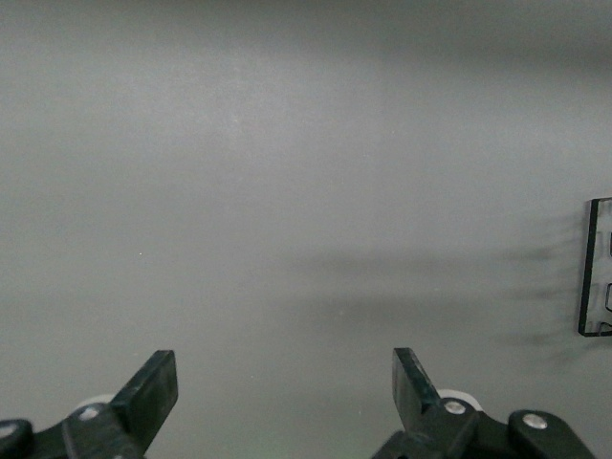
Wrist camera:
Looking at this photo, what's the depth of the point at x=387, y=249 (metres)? 0.577 metres.
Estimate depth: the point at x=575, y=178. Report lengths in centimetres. 56.3 centimetres.
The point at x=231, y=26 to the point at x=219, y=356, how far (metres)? 0.501 metres.
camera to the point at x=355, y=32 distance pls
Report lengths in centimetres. 52.1 centimetres.
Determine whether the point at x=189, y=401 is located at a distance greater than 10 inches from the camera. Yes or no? Yes.
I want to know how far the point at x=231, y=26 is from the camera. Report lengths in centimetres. 51.7 centimetres.
